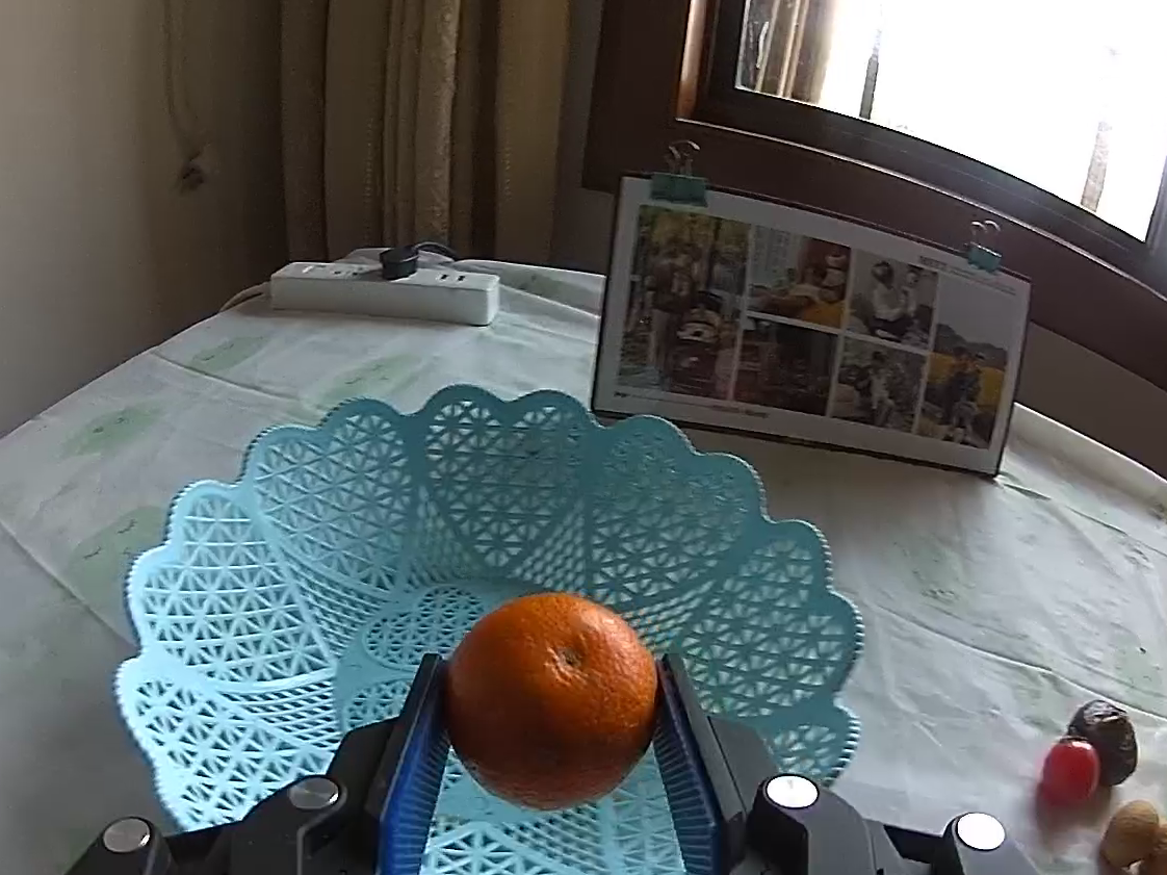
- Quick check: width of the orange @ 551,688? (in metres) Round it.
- 0.04 m
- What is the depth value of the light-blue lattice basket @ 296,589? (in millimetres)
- 216 mm
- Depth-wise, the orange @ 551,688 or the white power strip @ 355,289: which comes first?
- The orange
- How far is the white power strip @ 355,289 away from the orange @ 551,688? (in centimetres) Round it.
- 44 cm
